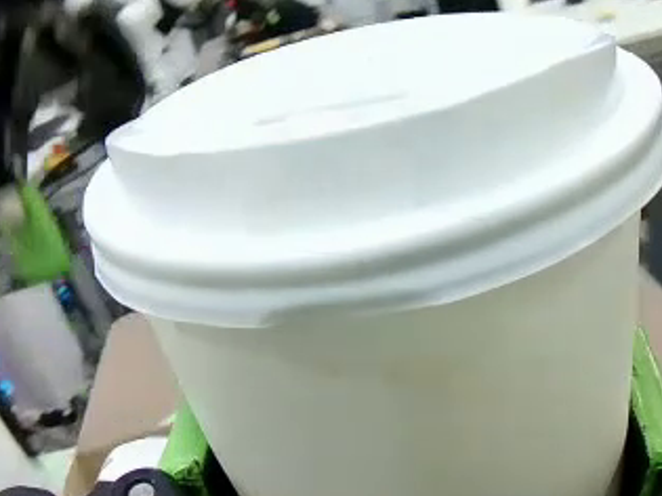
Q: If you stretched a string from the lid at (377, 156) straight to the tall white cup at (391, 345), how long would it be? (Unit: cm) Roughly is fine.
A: 2 cm.
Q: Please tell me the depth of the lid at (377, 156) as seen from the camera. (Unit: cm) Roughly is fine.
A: 7 cm.
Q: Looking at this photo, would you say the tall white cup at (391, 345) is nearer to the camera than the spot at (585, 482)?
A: Yes.
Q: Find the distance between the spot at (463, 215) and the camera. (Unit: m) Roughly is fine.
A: 0.07 m.
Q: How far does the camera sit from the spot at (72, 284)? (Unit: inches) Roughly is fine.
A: 93 in.
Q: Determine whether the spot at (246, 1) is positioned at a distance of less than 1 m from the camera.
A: No.
